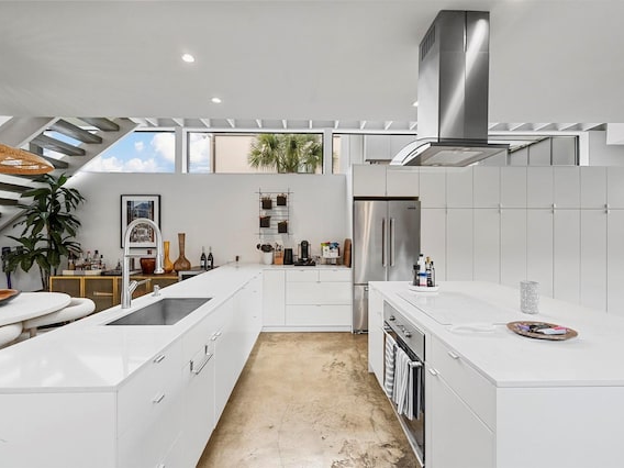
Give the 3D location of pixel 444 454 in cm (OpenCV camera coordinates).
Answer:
(59, 98, 153)

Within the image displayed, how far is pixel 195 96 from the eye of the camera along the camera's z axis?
3164 millimetres

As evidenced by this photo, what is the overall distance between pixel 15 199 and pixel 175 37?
4.27m

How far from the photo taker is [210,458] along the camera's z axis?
6.72ft

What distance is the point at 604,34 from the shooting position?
2.13m

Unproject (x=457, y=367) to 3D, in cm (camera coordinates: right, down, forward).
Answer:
(59, 54, 138)

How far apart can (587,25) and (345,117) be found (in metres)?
2.17

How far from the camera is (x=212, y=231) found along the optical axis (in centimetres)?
526

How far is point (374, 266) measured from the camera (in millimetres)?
4457

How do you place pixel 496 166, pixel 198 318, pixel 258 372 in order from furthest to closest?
pixel 496 166 → pixel 258 372 → pixel 198 318

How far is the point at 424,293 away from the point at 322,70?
73.6 inches

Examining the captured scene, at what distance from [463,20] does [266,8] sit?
1091mm

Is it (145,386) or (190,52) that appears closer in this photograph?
(145,386)

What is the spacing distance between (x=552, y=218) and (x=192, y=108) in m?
4.83

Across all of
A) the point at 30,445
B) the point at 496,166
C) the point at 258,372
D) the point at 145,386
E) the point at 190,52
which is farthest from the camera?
the point at 496,166

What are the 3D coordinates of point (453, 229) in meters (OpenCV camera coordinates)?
(1.92, -0.07, 4.64)

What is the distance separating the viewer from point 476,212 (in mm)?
4684

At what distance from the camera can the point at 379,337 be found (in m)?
2.83

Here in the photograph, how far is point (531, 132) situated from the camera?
5298 millimetres

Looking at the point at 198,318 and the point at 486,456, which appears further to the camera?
the point at 198,318

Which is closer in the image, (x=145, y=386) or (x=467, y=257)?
(x=145, y=386)

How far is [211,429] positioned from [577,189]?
211 inches

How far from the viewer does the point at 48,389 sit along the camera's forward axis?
3.38 feet
